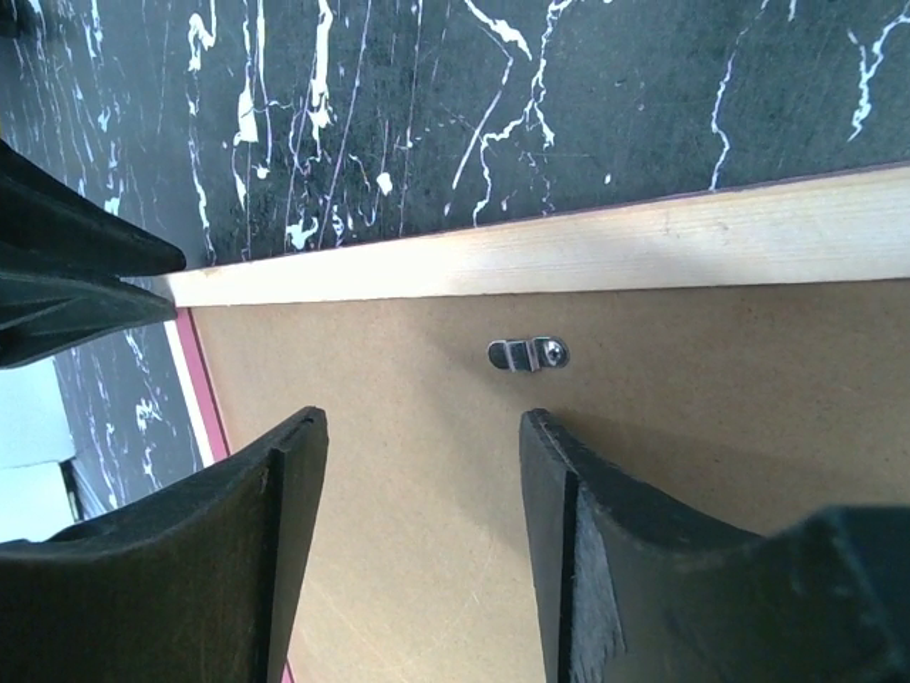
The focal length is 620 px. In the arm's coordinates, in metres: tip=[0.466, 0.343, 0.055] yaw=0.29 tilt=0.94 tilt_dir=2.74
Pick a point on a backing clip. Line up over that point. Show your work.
Backing clip: pixel (529, 355)
Going straight down, the gripper lands at: (484, 393)
Error right in the image ≈ 0.016 m
Error up in the image ≈ 0.015 m
Image right, in the arm's axes = (cos(yaw), sin(yaw)) = (cos(0.29), sin(0.29)) = (0.958, 0.286)
Image up, in the arm's axes = (-sin(yaw), cos(yaw)) = (-0.286, 0.958)
Move = error right · image right + error up · image up = 0.016 · (0.958, 0.286) + 0.015 · (-0.286, 0.958) = (0.011, 0.019) m
Goal = tip + move = (0.466, 0.343) + (0.011, 0.019) = (0.477, 0.362) m
Length of the move = √(0.011² + 0.019²) = 0.022 m
Lined up before moving (within 0.02 m)? 0.022 ≥ 0.02, so no
